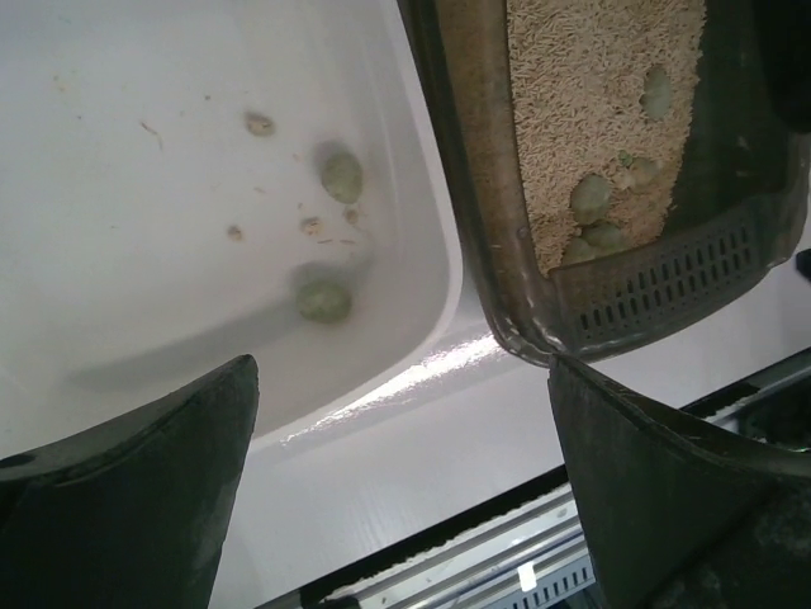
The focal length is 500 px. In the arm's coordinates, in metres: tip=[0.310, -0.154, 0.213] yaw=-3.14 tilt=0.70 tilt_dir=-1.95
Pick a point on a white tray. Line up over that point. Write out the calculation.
White tray: pixel (131, 159)
Where the gripper would land: (318, 269)
Error right in the picture ≈ -0.106 m
Error up in the picture ≈ 0.071 m
Picture right, in the arm's axes = (cos(yaw), sin(yaw)) = (cos(-3.14), sin(-3.14)) = (-1.000, -0.002)
Picture up, in the arm's axes = (-sin(yaw), cos(yaw)) = (0.002, -1.000)
Move = error right * picture right + error up * picture up = -0.106 * (-1.000, -0.002) + 0.071 * (0.002, -1.000) = (0.106, -0.071) m
Goal = tip + move = (0.310, -0.154) + (0.106, -0.071) = (0.416, -0.225) m
Distance to move = sqrt(0.106^2 + (-0.071)^2) = 0.128 m
Already lined up (within 0.02 m)? 0.128 >= 0.02, so no
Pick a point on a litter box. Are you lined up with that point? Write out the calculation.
Litter box: pixel (733, 227)
Where the gripper would land: (318, 269)
Error right in the picture ≈ 0.286 m
Error up in the picture ≈ 0.024 m
Picture right, in the arm's axes = (cos(yaw), sin(yaw)) = (cos(-3.14), sin(-3.14)) = (-1.000, -0.002)
Picture up, in the arm's axes = (-sin(yaw), cos(yaw)) = (0.002, -1.000)
Move = error right * picture right + error up * picture up = 0.286 * (-1.000, -0.002) + 0.024 * (0.002, -1.000) = (-0.286, -0.025) m
Goal = tip + move = (0.310, -0.154) + (-0.286, -0.025) = (0.024, -0.179) m
Distance to move = sqrt((-0.286)^2 + (-0.025)^2) = 0.287 m
Lined up (within 0.02 m)? 0.287 >= 0.02, so no
